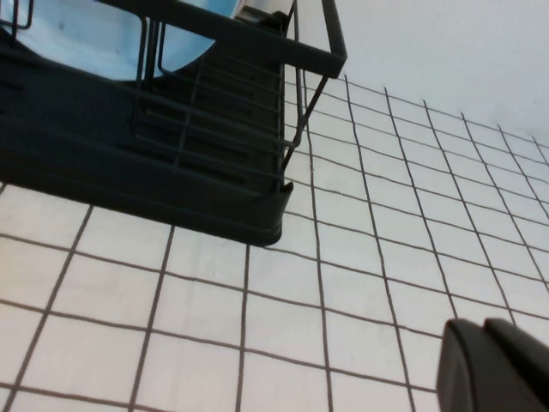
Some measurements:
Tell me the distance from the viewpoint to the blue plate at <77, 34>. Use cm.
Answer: 37.7 cm.
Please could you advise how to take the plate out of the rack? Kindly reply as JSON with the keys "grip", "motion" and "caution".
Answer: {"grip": "hold it gently but firmly by the rim", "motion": "lift it slowly until it clears the bars", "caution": "avoid knocking it against the rack"}
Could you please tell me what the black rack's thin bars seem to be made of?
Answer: Coated metal wire
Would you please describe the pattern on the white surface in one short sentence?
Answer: Thin dark lines cross it to form a grid of squares.
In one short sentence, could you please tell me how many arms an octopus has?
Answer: An octopus has eight arms.
